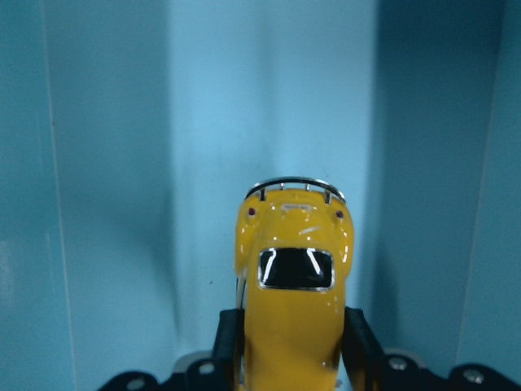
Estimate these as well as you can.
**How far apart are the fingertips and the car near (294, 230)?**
47mm

